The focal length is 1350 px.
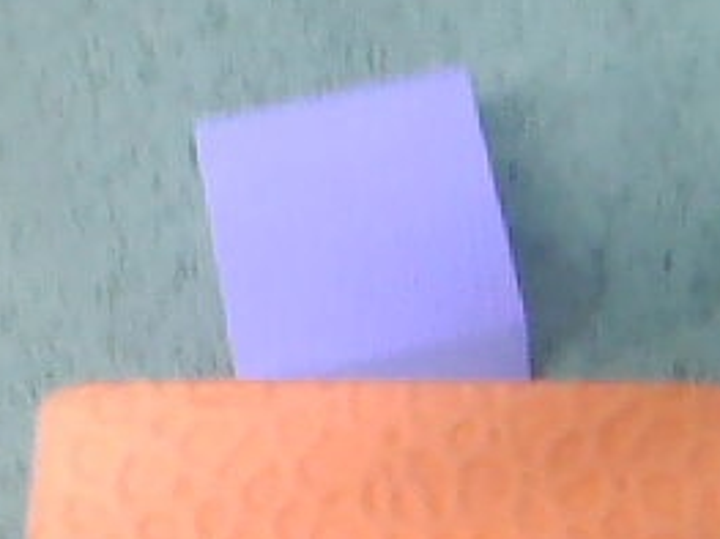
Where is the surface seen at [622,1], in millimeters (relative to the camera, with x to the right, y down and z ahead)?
(67, -68, 348)

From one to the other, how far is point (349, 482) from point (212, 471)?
0.010m

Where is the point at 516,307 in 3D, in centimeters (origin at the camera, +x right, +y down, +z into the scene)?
(3.0, 0.7, 26.2)

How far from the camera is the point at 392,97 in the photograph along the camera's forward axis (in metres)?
0.282

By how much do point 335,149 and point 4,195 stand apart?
4.51 inches

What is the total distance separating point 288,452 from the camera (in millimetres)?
99

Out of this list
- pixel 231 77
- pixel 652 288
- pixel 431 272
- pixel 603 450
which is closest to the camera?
pixel 603 450

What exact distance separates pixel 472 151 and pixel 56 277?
12.4cm

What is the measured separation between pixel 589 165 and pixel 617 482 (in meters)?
0.244

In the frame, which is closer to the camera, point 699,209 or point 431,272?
point 431,272

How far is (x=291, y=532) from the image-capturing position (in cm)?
9.6

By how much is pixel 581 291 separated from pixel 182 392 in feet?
0.761

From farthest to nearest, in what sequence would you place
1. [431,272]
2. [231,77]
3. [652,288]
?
[231,77], [652,288], [431,272]

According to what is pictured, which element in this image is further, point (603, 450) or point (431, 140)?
point (431, 140)

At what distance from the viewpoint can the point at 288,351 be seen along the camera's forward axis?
265mm

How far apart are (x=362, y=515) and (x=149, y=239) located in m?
0.255

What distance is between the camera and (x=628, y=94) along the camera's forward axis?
1.113 ft

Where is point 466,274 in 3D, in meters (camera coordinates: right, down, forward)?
(0.021, 0.001, 0.265)

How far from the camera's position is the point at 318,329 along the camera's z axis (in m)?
0.266

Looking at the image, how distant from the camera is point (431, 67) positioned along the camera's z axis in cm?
34.9

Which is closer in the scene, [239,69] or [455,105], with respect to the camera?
[455,105]

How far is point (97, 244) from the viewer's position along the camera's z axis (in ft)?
1.135

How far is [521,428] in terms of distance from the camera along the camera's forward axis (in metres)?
0.099
